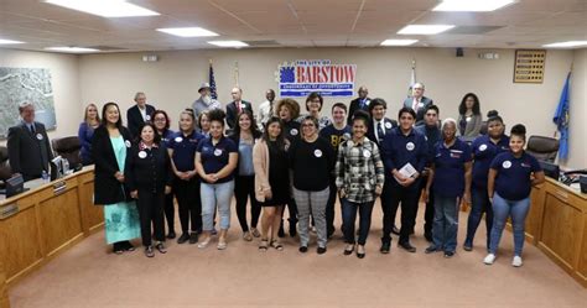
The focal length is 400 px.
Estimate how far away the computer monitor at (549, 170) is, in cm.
400.4
